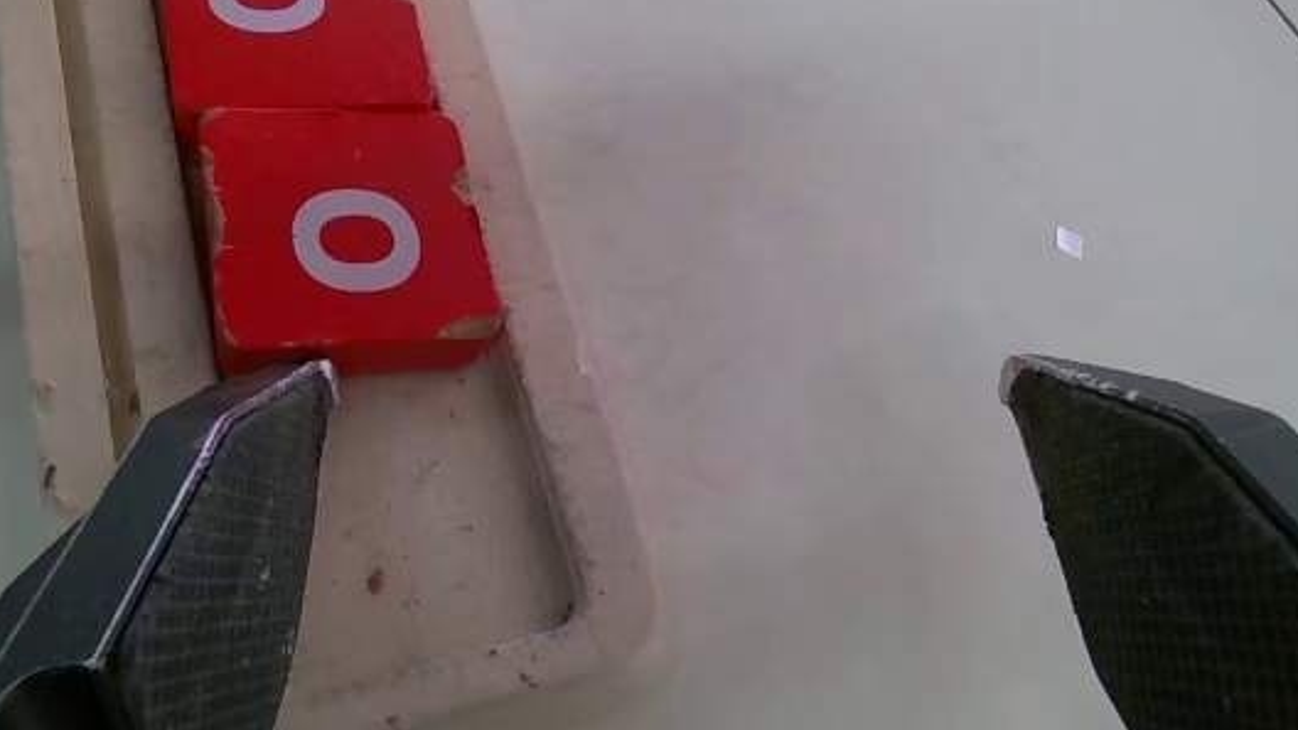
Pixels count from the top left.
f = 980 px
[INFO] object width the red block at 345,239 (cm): 3.1
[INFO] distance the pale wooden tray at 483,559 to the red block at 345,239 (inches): 1.5
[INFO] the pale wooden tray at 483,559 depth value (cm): 10.9
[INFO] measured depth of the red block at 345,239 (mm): 111
